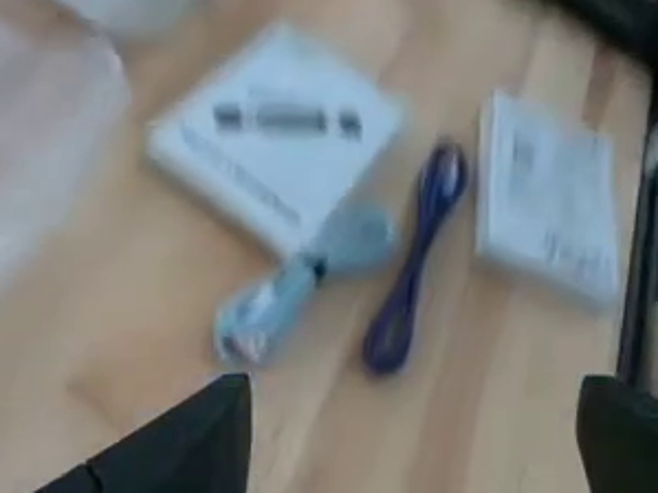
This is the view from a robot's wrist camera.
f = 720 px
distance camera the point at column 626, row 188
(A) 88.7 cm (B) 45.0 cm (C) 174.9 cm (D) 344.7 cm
(B)

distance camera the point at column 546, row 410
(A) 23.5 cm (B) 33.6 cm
(B)

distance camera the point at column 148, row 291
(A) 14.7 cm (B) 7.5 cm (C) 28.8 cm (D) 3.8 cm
(C)

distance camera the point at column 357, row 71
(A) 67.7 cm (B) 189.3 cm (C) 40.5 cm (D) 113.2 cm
(C)

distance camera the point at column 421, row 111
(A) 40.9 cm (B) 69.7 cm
(A)

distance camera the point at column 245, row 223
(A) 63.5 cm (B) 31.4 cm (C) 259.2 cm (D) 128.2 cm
(B)

